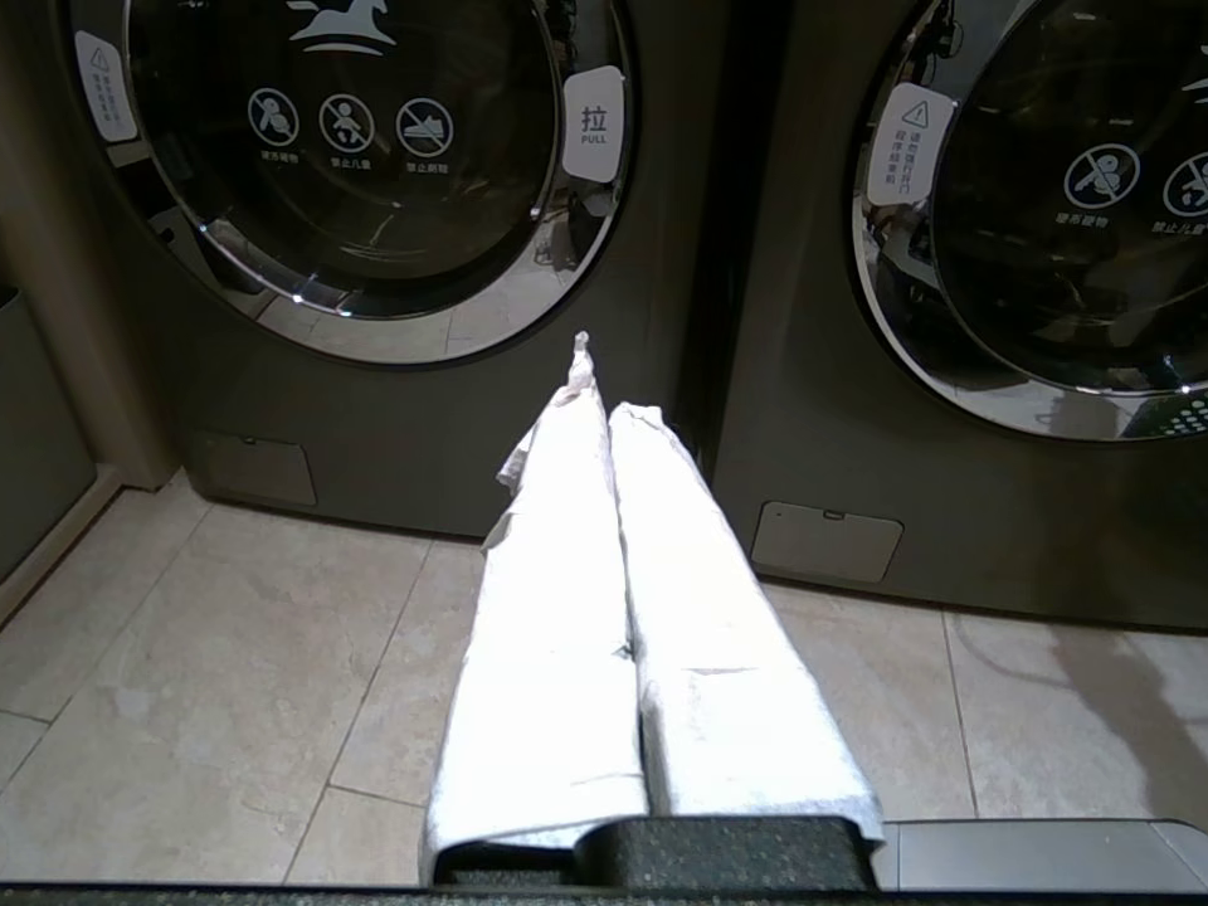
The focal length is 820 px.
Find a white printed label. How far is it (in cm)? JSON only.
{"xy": [917, 111], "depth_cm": 67.0}
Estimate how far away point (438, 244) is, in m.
0.849
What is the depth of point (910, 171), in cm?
70.1
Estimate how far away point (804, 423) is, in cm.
89.5
